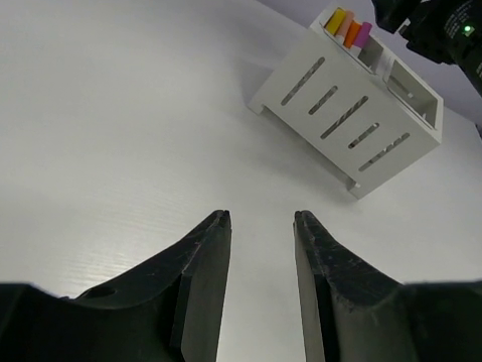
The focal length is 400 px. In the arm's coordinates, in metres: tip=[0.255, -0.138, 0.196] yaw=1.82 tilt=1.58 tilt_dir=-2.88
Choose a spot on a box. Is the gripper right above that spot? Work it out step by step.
Box: pixel (349, 113)
Where the gripper would land: (120, 344)
Error right in the image ≈ 0.166 m
Error up in the image ≈ 0.251 m
Image right, in the arm's axes = (cos(yaw), sin(yaw)) = (cos(1.82), sin(1.82)) = (-0.247, 0.969)
Image up, in the arm's axes = (-sin(yaw), cos(yaw)) = (-0.969, -0.247)
Move = error right × image right + error up × image up = 0.166 × (-0.247, 0.969) + 0.251 × (-0.969, -0.247) = (-0.284, 0.099) m
Target = tip + move = (0.255, -0.138) + (-0.284, 0.099) = (-0.029, -0.039) m
Distance to move = √((-0.284)² + 0.099²) = 0.301 m
Lined up (within 0.02 m)? 0.301 ≥ 0.02, so no
